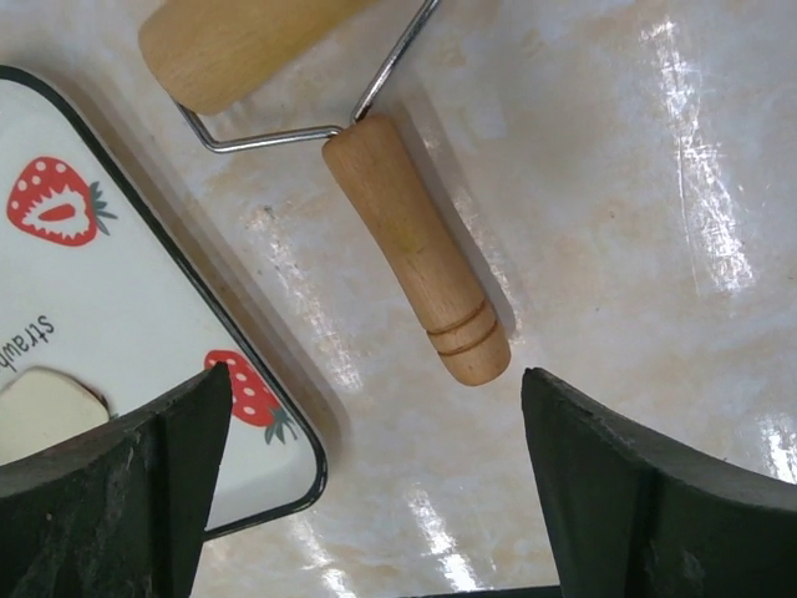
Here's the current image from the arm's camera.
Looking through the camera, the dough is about 13.3 inches away.
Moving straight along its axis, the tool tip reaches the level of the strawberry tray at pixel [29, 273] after 5.0 inches.
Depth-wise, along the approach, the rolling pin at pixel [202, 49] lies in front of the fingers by 4.3 inches.
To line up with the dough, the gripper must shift left.
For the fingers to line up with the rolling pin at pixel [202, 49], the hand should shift 2.4 inches to the left.
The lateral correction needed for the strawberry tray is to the left.
